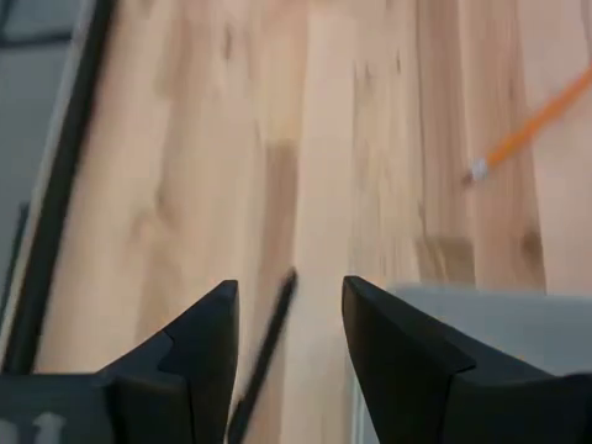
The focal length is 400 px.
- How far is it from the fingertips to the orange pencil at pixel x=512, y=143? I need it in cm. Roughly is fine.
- about 28 cm
